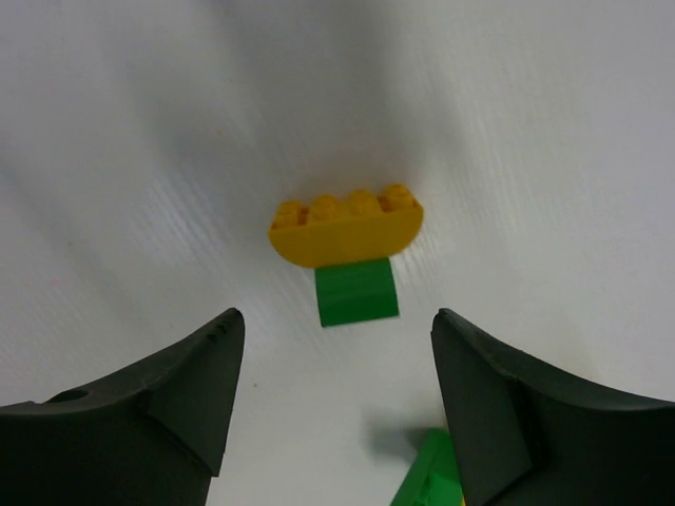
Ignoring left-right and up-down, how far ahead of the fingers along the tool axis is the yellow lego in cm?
Approx. 3.5 cm.
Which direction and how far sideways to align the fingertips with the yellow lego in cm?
For the yellow lego: 1.1 cm right.
